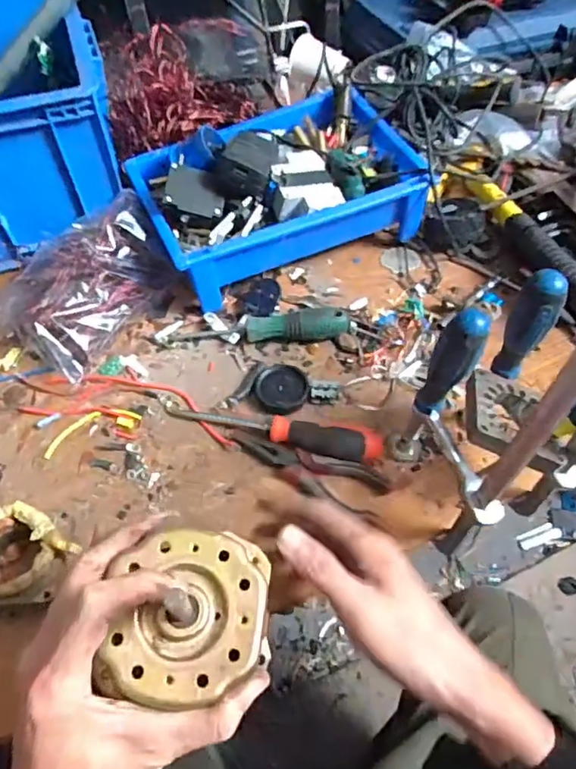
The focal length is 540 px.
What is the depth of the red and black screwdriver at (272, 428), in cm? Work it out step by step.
Opposite edges: (169, 415), (384, 446)
True span parallel to the image plane ≈ 20.6 cm
Span in pixels = sqrt((384 - 169)^2 + (446 - 415)^2) = 217 px
Distance from the camera = focal length * true span / span in pixels = 540 * 20.6 / 217 = 51.3 cm
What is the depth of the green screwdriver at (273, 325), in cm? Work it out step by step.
Opposite edges: (171, 337), (339, 336)
True span parallel to the image plane ≈ 18.0 cm
Span in pixels = sqrt((339 - 171)^2 + (337 - 336)^2) = 168 px
Distance from the camera = focal length * true span / span in pixels = 540 * 18.0 / 168 = 57.9 cm
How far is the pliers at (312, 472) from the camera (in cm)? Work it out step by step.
Opposite edges: (236, 432), (386, 491)
True span parallel to the image plane ≈ 14.6 cm
Span in pixels = sqrt((386 - 236)^2 + (491 - 432)^2) = 161 px
Distance from the camera = focal length * true span / span in pixels = 540 * 14.6 / 161 = 49.0 cm
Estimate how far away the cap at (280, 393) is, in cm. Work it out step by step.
Opposite edges: (251, 390), (309, 390)
True span parallel to the image plane ≈ 5.8 cm
Span in pixels = 309 - 251 = 58 px
Distance from the camera = focal length * true span / span in pixels = 540 * 5.8 / 58 = 54.0 cm
